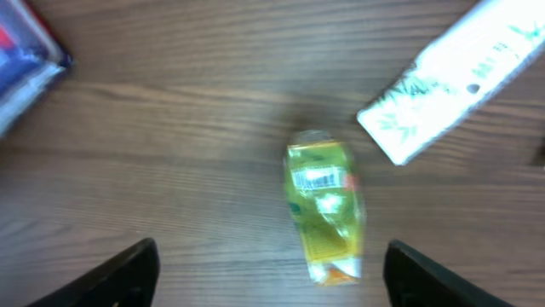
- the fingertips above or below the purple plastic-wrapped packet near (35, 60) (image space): below
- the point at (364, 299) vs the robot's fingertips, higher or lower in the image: lower
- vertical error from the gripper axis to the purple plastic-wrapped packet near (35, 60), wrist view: up: 45 mm
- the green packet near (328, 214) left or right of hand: right
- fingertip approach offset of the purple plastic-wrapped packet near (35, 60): 178 mm
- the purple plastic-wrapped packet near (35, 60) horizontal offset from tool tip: left: 207 mm
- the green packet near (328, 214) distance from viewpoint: 224 mm
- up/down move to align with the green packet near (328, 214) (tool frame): down: 68 mm
